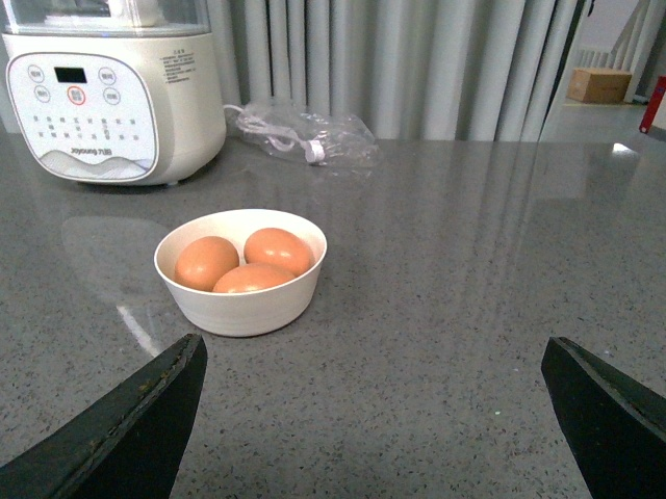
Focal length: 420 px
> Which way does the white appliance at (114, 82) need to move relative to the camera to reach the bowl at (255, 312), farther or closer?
Closer
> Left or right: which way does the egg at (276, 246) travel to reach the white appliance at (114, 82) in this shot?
Left
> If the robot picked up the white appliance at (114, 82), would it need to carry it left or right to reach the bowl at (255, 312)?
Right
